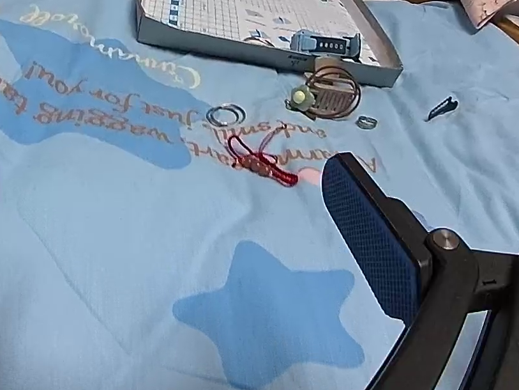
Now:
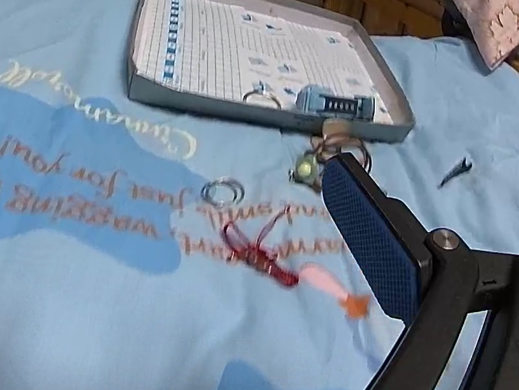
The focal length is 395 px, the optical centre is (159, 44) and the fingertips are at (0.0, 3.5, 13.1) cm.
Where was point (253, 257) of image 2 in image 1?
[256, 163]
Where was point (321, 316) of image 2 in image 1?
[320, 208]
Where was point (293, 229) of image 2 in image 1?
[291, 141]
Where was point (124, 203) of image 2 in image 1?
[138, 116]
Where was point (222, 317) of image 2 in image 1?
[230, 206]
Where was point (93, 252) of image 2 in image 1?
[113, 149]
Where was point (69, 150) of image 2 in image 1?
[87, 76]
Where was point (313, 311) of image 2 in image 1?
[313, 204]
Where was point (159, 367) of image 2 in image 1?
[175, 249]
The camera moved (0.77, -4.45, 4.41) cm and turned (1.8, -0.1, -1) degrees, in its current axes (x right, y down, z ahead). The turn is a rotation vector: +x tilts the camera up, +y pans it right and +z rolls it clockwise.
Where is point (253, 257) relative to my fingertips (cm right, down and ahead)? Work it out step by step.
In image 1: (256, 163)
Lens distortion: too large to triangulate
Depth ~ 23.4 cm
Right of the camera ~ 6.3 cm
Down from the camera ~ 14.4 cm
Offset = (right, down, depth) - fingertips = (6.3, 14.4, 23.4) - (0.0, 3.5, 13.1) = (6.3, 10.9, 10.3) cm
Between the fingers? no
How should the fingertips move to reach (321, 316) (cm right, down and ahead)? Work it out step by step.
In image 1: (320, 208)
Lens distortion: too large to triangulate
Depth ~ 17.6 cm
Right of the camera ~ 9.4 cm
Down from the camera ~ 15.9 cm
Offset = (right, down, depth) - fingertips = (9.4, 15.9, 17.6) - (0.0, 3.5, 13.1) = (9.4, 12.4, 4.5) cm
Between the fingers? no
